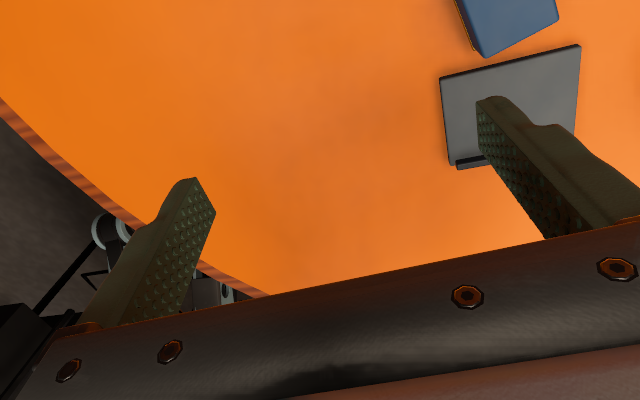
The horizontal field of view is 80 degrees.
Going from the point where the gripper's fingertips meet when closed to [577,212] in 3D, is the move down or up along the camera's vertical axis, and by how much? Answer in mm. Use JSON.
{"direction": "down", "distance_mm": 18}

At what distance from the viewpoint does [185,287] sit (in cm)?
12.9

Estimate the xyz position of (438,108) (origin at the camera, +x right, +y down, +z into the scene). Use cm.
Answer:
(11.0, -8.5, 35.2)

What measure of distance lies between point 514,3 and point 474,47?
46 millimetres

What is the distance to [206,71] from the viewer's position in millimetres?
355

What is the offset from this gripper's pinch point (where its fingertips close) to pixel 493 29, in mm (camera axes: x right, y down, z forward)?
(122, -110, 126)

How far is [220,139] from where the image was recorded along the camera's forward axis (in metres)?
0.40

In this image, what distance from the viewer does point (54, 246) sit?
1636mm

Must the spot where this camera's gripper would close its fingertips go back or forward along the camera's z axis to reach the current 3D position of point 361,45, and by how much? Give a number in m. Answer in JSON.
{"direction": "forward", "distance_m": 0.174}

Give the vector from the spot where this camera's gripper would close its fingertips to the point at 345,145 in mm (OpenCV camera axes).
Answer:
(21, -40, 233)

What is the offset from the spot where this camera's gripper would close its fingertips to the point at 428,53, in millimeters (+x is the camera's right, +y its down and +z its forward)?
(87, -110, 172)

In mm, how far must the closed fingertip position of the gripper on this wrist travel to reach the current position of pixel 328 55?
214

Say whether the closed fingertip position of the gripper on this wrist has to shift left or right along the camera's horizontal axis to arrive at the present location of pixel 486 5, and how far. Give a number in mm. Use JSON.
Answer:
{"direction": "right", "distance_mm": 113}

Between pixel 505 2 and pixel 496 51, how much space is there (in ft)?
0.11

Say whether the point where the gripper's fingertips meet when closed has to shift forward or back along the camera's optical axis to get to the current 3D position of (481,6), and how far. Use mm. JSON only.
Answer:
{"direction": "forward", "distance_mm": 118}

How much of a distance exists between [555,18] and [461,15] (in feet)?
0.21

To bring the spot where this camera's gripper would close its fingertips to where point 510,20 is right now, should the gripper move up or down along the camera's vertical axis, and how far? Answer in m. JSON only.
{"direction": "up", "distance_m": 0.114}

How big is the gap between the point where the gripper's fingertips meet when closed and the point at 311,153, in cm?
24.5

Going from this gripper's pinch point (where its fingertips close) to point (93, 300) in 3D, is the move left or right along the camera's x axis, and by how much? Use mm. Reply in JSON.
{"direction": "left", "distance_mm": 69}

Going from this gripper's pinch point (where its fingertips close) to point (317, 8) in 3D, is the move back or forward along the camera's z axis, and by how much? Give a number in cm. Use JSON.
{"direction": "forward", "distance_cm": 16.1}
